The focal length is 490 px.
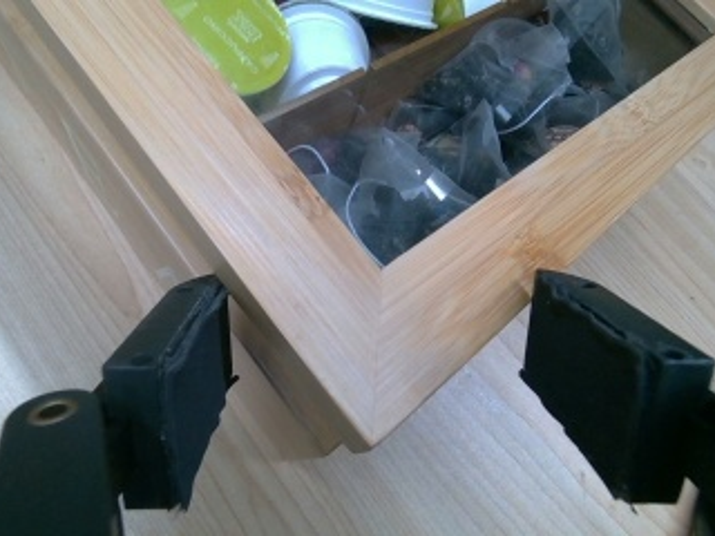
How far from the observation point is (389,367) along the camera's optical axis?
88mm

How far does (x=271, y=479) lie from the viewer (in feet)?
0.550

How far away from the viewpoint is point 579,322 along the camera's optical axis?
8.1 centimetres

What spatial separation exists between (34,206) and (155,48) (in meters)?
0.115

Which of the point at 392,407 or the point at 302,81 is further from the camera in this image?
the point at 302,81

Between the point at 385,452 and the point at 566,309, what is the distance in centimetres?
11.8

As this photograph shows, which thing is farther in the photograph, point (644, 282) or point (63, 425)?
point (644, 282)

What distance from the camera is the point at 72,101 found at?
0.112 metres

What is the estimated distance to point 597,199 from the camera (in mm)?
128

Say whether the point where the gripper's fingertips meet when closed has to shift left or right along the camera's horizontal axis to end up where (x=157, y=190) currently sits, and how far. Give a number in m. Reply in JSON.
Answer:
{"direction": "left", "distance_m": 0.045}

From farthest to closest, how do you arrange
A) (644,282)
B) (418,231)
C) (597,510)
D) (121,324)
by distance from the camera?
1. (644,282)
2. (597,510)
3. (121,324)
4. (418,231)

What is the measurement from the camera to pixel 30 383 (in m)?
0.159

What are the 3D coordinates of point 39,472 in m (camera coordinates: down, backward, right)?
(0.022, -0.051, -0.035)

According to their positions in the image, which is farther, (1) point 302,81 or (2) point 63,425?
(1) point 302,81

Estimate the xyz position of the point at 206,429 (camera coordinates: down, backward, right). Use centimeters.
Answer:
(2.7, -7.9, -2.5)

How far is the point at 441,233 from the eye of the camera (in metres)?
0.103

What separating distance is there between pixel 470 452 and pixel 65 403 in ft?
0.528

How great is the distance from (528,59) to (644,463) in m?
0.145

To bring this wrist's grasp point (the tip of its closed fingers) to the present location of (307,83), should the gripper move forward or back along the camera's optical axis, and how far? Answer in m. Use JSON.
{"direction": "forward", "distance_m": 0.048}

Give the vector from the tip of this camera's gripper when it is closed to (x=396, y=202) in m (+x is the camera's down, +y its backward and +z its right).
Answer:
(-0.027, -0.036, 0.008)

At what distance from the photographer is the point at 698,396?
67 millimetres

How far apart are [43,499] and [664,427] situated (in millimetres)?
78

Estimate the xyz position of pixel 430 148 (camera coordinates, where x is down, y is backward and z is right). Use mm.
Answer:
(-42, -170, 25)

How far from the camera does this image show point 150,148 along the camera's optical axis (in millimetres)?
92

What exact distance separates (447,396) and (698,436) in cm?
13.2

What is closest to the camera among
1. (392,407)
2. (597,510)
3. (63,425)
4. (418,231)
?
(63,425)

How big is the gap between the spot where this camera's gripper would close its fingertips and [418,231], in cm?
4.0
